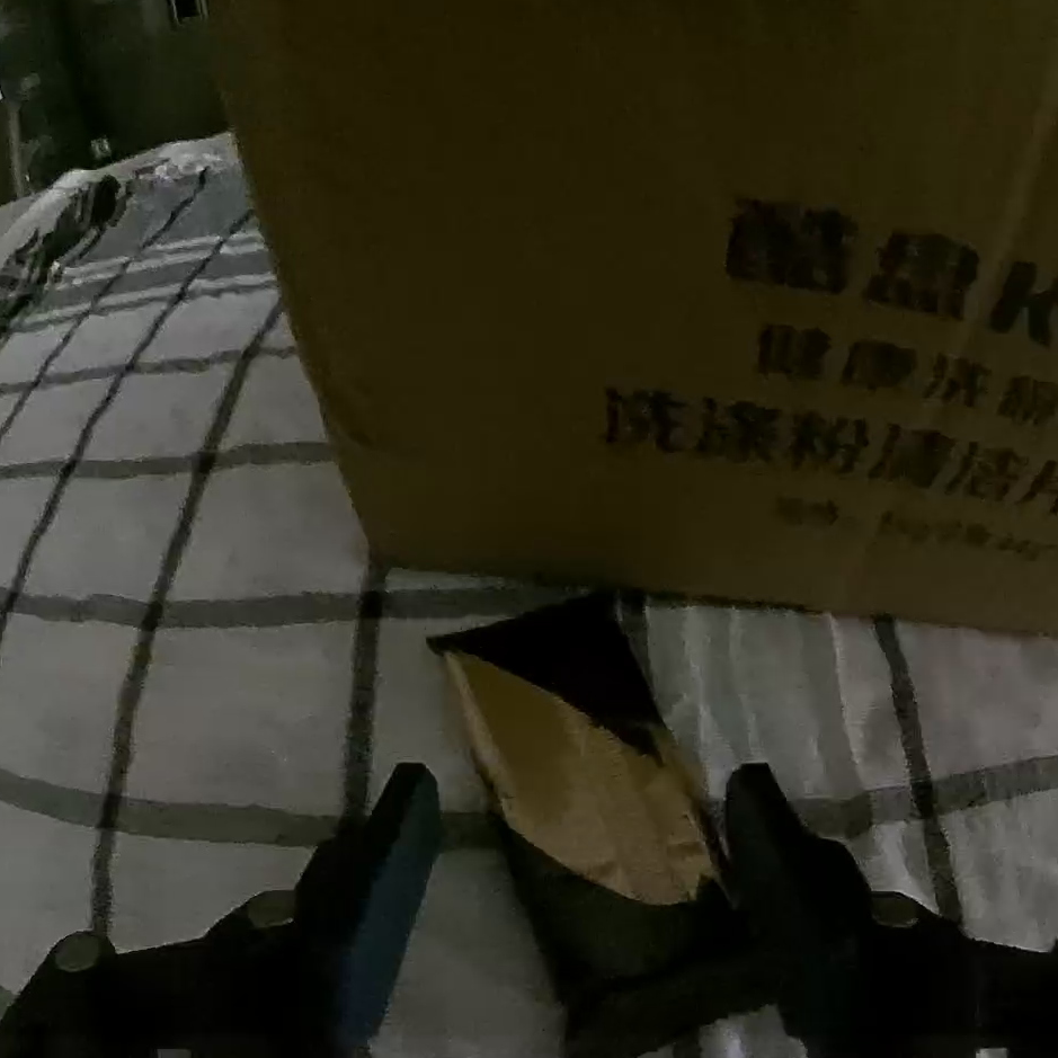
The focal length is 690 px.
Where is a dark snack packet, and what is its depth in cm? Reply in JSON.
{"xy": [597, 815], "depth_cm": 11.4}
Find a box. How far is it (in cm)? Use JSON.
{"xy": [860, 225], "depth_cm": 7.1}
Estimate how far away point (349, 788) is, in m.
0.128
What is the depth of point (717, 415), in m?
0.102
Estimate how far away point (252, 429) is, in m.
0.186
